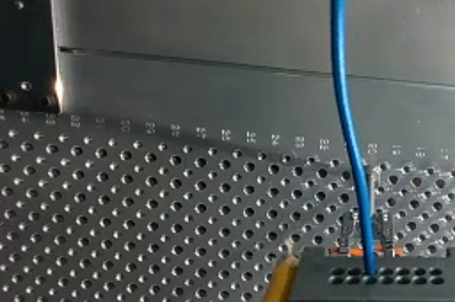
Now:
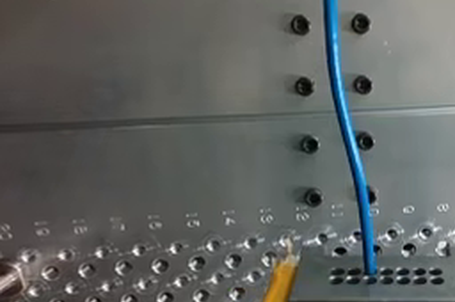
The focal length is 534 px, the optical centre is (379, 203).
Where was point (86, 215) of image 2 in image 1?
[426, 145]
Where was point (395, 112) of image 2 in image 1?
out of view
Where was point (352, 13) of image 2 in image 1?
out of view
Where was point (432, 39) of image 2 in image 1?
out of view
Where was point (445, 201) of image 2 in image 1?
out of view
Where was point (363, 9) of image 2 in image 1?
out of view
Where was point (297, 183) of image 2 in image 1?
out of view
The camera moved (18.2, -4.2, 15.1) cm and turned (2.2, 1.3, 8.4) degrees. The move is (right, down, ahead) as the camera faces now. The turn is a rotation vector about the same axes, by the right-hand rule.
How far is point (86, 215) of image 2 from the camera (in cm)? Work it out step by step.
Match in image 1: (426, 145)
Lens distortion: small
Corrected for the turn = (426, 145) rotated by (-2.2, -1.3, -8.4) degrees = (406, 160)
Shift in x = 406 - 86 = 320 px
Pixels from centre = 406 - 379 = 27 px
Depth = (focal length * move right - pixels from centre * move ahead) / shift = (534 * 18.2 - 27 * 15.1) / 320 = (9718.8 - 407.7) / 320 = 9311.1 / 320 = 29.1 cm
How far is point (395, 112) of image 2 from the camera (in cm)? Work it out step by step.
Match in image 1: out of view, so can't triangulate
Depth ≈ 28.9 cm
